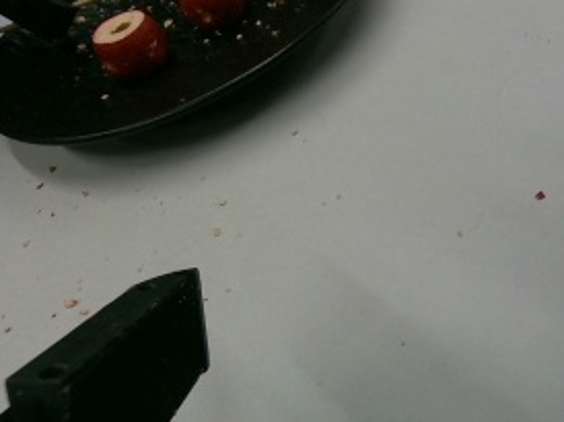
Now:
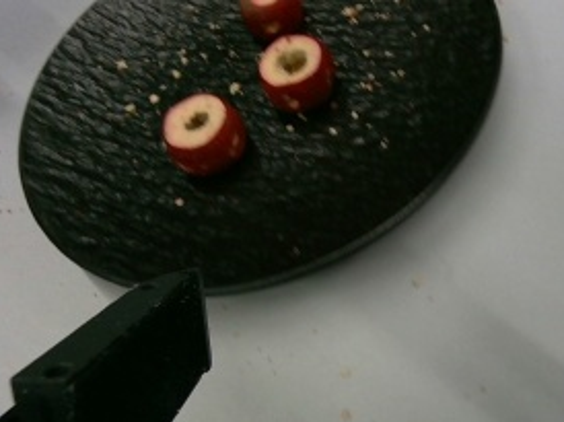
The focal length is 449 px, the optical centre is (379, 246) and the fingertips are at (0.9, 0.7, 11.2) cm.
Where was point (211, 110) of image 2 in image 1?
[134, 19]
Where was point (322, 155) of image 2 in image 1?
[227, 53]
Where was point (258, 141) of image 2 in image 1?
[177, 49]
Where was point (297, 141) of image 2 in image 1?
[210, 48]
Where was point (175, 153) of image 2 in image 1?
[100, 51]
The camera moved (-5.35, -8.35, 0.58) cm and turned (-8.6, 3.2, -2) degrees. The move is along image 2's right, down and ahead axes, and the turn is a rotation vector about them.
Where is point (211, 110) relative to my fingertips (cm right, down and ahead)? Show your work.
In image 1: (134, 19)
Lens distortion: small
Without the rotation = (134, 19) rotated by (8.6, -3.2, 2) degrees = (84, -94)
Parallax in y = -94 − 110 = -204 px
Pixels from centre = -94 − 246 = -340 px
Depth = (focal length × move down − pixels from centre × move ahead) ÷ parallax = (449 × (-8.35) − (-340) × 0.58) ÷ (-204) = (-3749.15 − (-197.2)) ÷ (-204) = -3551.95 ÷ (-204) = 17.4 cm
Right of the camera = (x − centre x) × depth ÷ focal length = (211 − 379) × 17.4 ÷ 449 = -6.5 cm
Down from the camera = (y − centre y) × depth ÷ focal length = (110 − 246) × 17.4 ÷ 449 = -5.3 cm
Offset = (right, down, depth) − fingertips = (-6.5, -5.3, 17.4) − (0.9, 0.7, 11.2) = (-7.4, -6.0, 6.2) cm
Would closing now pinch that exact spot? no
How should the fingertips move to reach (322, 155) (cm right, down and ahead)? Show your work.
In image 1: (227, 53)
Lens distortion: small
Without the rotation = (227, 53) rotated by (8.6, -3.2, 2) degrees = (193, -45)
Parallax in y = -45 − 155 = -200 px
Pixels from centre = -45 − 246 = -291 px
Depth = (focal length × move down − pixels from centre × move ahead) ÷ parallax = (449 × (-8.35) − (-291) × 0.58) ÷ (-200) = (-3749.15 − (-168.78)) ÷ (-200) = -3580.37 ÷ (-200) = 17.9 cm
Right of the camera = (x − centre x) × depth ÷ focal length = (322 − 379) × 17.9 ÷ 449 = -2.3 cm
Down from the camera = (y − centre y) × depth ÷ focal length = (155 − 246) × 17.9 ÷ 449 = -3.6 cm
Offset = (right, down, depth) − fingertips = (-2.3, -3.6, 17.9) − (0.9, 0.7, 11.2) = (-3.2, -4.3, 6.7) cm
Would closing now pinch that exact spot? no
